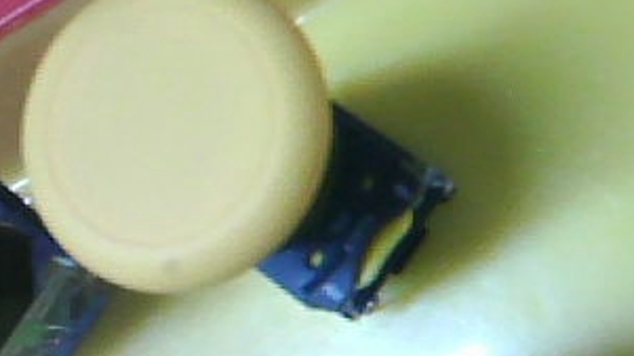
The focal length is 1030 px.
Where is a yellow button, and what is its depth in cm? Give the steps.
Position in the image: (177, 110)
Endpoints: (29, 169), (324, 92)
Apparent span = sqrt((324 - 29)^2 + (169 - 92)^2) = 305 px
Real span: about 3.7 cm
Depth = focal length * real span / apparent span = 1030 * 3.7 / 305 = 12.5 cm
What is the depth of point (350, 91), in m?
0.200
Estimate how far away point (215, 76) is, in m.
0.121
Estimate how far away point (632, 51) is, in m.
0.189
